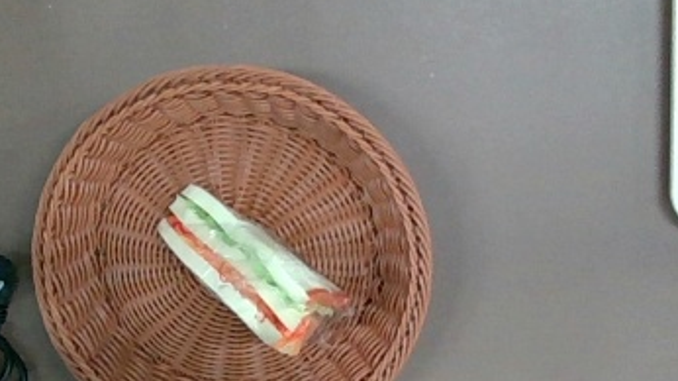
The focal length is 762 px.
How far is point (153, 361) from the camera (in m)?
0.614
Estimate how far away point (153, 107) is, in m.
0.539
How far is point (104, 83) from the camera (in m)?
0.580
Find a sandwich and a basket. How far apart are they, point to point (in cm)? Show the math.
Sandwich: pixel (252, 272), depth ≈ 51.1 cm
Basket: pixel (119, 268), depth ≈ 60.0 cm
Offset across the image ≈ 11.1 cm
Depth offset = 60.0 − 51.1 = 8.9 cm
Straight-line distance = √(offset across the image² + depth offset²) = √(11.1² + 8.9²) = 14.2 cm
